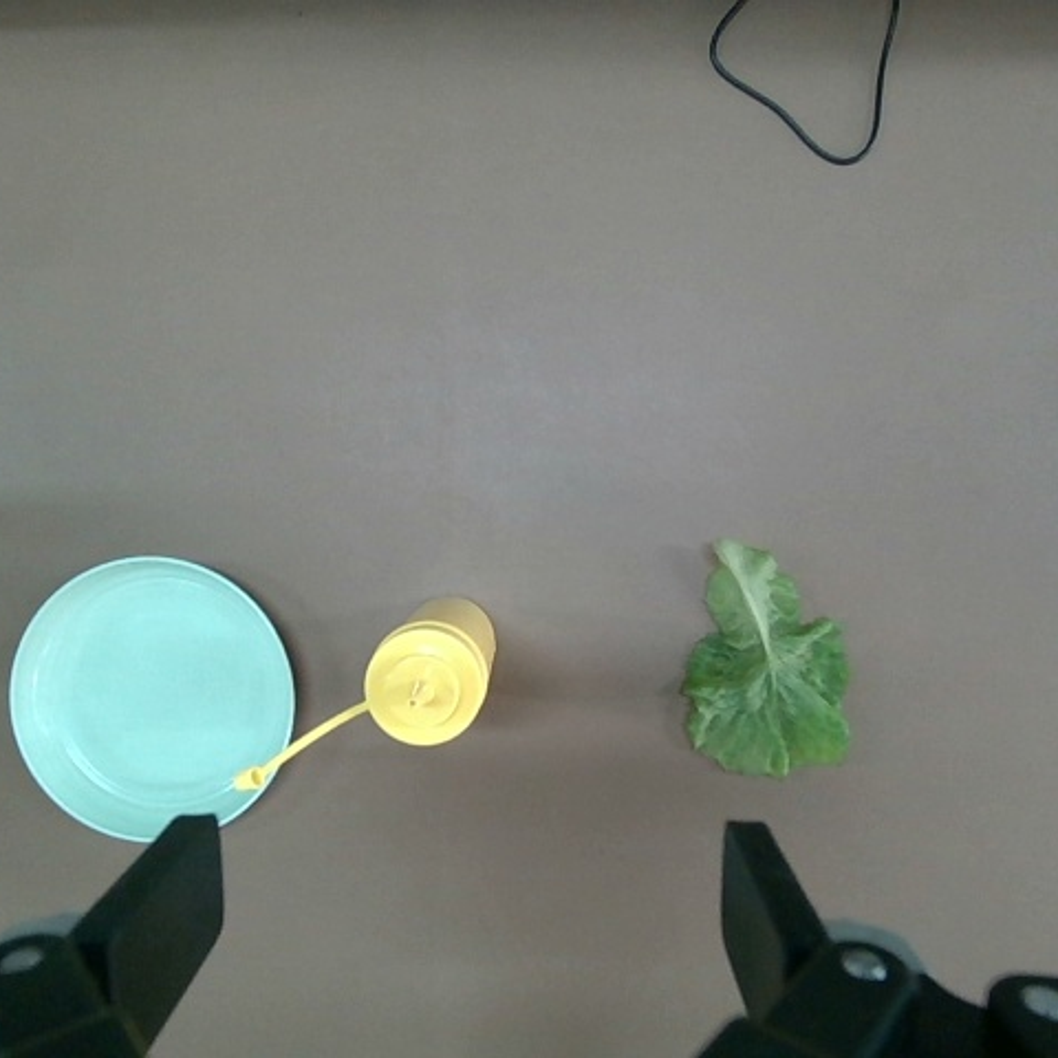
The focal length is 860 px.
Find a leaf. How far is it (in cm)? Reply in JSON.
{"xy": [768, 677], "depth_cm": 58.6}
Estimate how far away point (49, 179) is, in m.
0.603
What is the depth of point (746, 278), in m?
0.598
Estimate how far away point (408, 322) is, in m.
0.602
